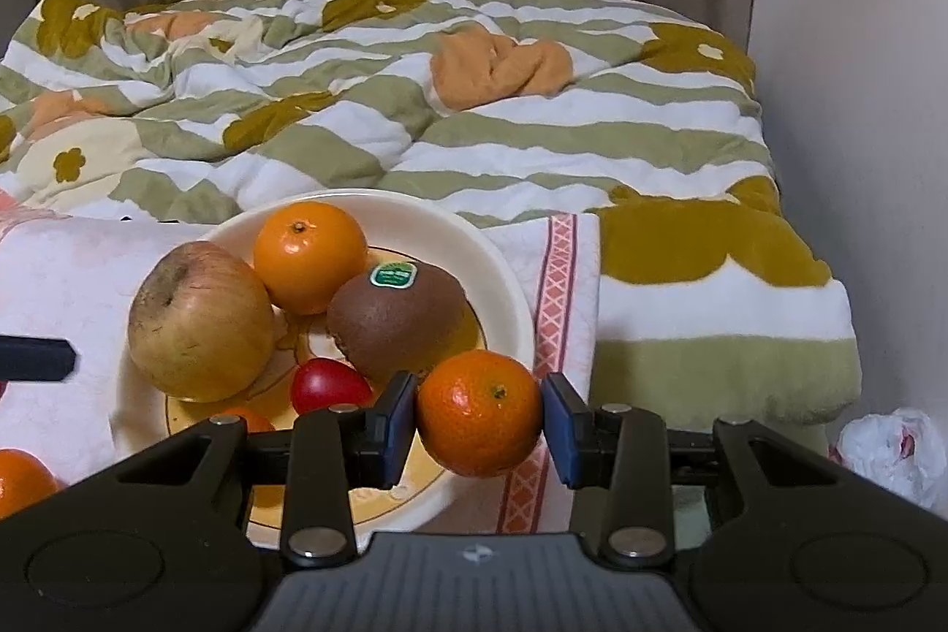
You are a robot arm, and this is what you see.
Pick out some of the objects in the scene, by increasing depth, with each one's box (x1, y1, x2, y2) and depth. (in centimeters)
- brown kiwi: [327, 262, 468, 382]; 22.4 cm
- white plate: [111, 189, 534, 547]; 28.4 cm
- white plastic bag: [830, 408, 947, 508]; 41.9 cm

